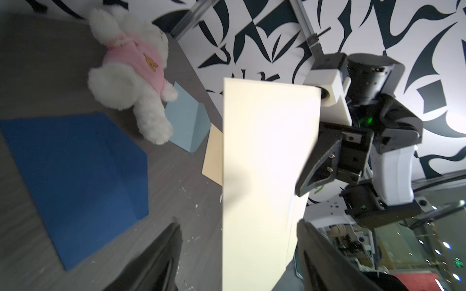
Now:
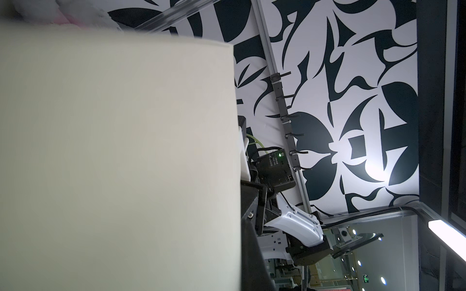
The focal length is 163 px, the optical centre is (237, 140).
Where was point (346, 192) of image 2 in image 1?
[420, 155]
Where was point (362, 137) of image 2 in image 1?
[437, 82]
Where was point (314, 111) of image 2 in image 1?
hidden
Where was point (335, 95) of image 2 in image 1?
[393, 39]
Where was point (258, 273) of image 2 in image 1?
on the gripper
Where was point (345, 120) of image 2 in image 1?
[411, 67]
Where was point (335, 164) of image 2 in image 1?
hidden
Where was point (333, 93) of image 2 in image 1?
[389, 38]
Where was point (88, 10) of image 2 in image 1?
[137, 24]
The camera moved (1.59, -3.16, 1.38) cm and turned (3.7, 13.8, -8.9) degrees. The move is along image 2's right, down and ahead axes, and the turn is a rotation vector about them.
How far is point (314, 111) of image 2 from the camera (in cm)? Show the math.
Same point in image 1: hidden, so can't triangulate
Depth by eye: about 66.4 cm
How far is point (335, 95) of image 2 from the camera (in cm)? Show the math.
Same point in image 1: (393, 39)
Lens distortion: small, but non-square pixels can throw off triangulation
Depth by eye: about 63.6 cm
